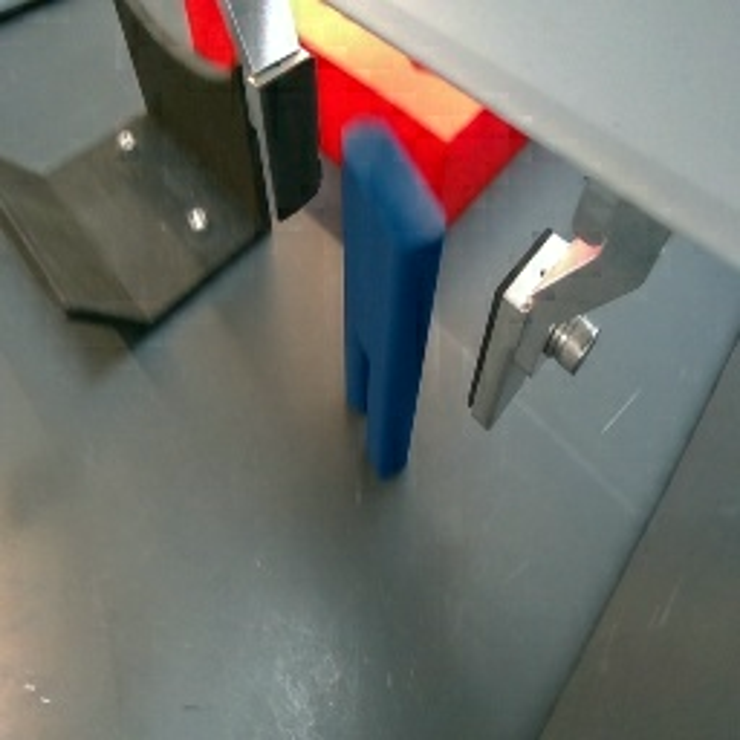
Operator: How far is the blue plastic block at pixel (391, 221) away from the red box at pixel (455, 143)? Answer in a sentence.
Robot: A straight line from the blue plastic block at pixel (391, 221) to the red box at pixel (455, 143) would be 125 millimeters long.
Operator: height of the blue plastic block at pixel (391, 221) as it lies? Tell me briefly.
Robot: The blue plastic block at pixel (391, 221) stands 101 millimeters high.
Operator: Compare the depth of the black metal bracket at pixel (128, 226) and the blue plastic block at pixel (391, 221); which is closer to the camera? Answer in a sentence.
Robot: Checking the black metal bracket at pixel (128, 226) against the blue plastic block at pixel (391, 221), the one with less depth is the blue plastic block.
